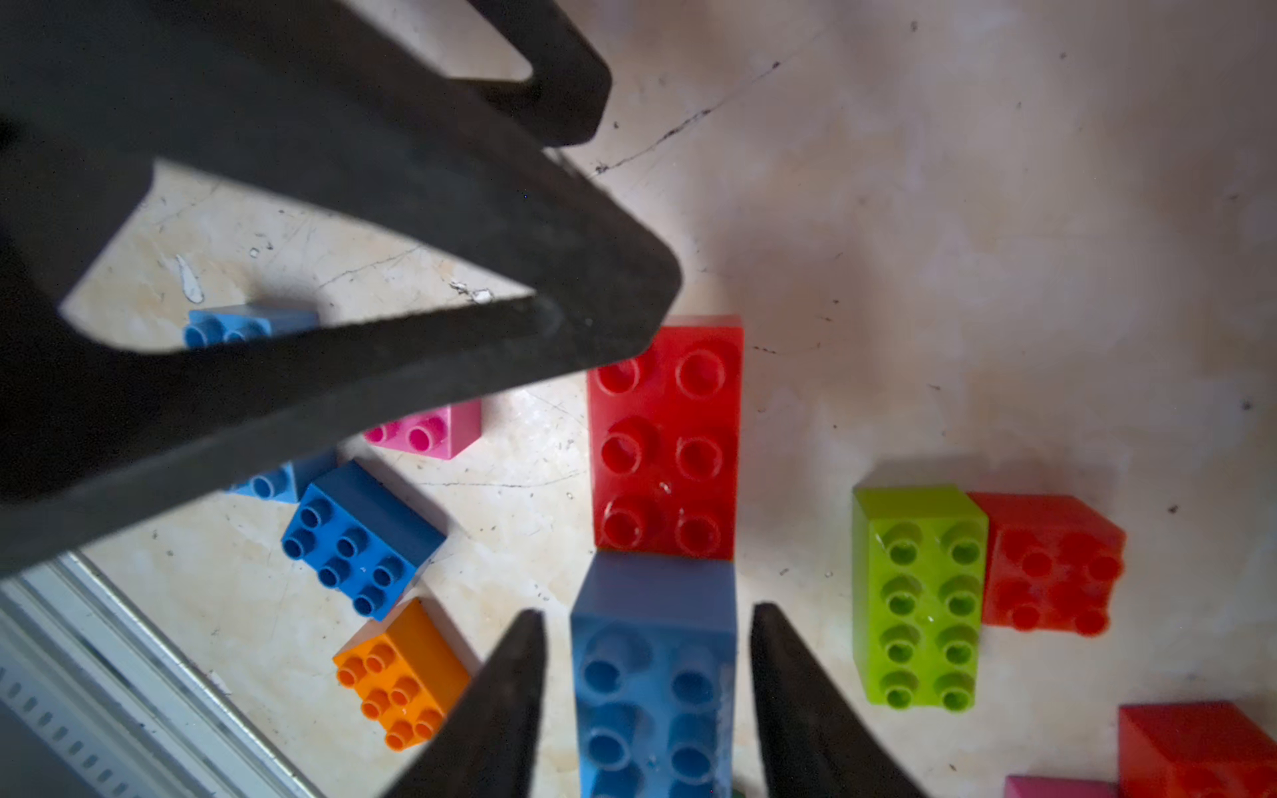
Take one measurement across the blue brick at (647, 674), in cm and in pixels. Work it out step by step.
True size ≈ 2.9 cm
Opposite edges: (574, 674), (734, 674)
Size in pixels = 734 - 574 = 160 px
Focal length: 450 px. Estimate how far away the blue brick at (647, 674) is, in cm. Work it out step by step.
Distance = focal length * true size / size in pixels = 450 * 2.9 / 160 = 8.2 cm
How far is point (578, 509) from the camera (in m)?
0.168
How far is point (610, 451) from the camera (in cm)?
9.4
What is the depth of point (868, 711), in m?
0.171
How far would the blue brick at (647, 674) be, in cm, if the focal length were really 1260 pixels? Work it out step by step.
Distance = focal length * true size / size in pixels = 1260 * 2.9 / 160 = 22.8 cm
